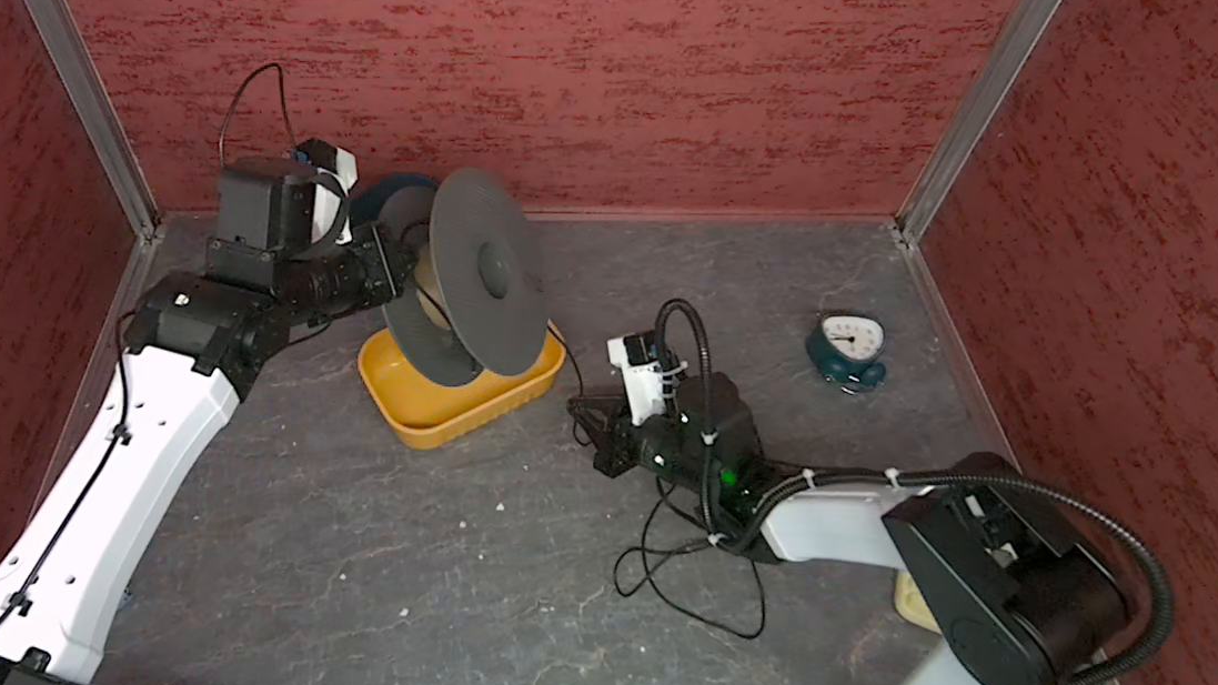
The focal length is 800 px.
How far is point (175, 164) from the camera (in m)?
1.205
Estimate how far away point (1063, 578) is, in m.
0.481
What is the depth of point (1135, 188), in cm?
84.5
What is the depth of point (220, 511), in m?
0.940
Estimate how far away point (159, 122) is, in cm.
113.9
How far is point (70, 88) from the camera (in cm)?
106.3
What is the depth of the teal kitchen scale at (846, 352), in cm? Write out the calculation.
Real span ≈ 11.0 cm
Endpoints: (846, 311), (846, 393)
Apparent span = 393 − 311 = 82 px
Distance from the camera = focal length × real span / apparent span = 800 × 11.0 / 82 = 107.3 cm
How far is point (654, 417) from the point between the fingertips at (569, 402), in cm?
11.4
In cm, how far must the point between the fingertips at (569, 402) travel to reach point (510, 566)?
19.5
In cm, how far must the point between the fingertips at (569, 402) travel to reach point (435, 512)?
20.6
